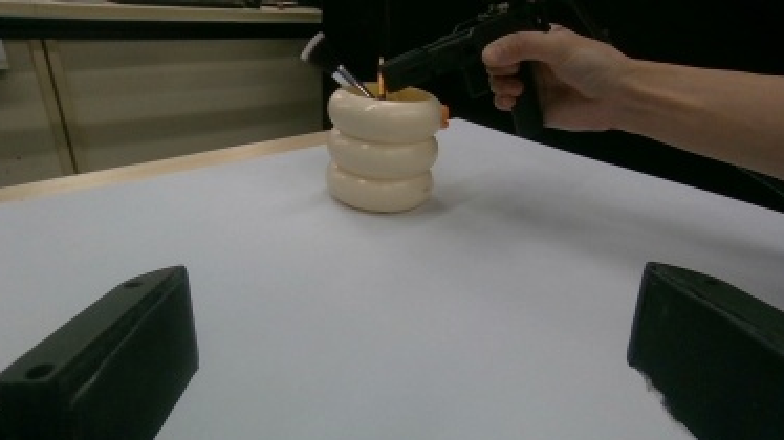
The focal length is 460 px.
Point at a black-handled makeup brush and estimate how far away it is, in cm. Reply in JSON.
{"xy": [319, 55], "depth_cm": 38.0}
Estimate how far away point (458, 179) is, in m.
0.504
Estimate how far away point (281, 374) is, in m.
0.236
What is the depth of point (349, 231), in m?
0.380
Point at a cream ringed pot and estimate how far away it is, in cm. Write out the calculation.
Location: (380, 139)
Edges: (384, 101), (384, 210)
Size in pixels = 210 − 101 = 109 px
Actual size ≈ 9.2 cm
Depth = focal length × actual size ÷ size in pixels = 460 × 9.2 ÷ 109 = 38.8 cm
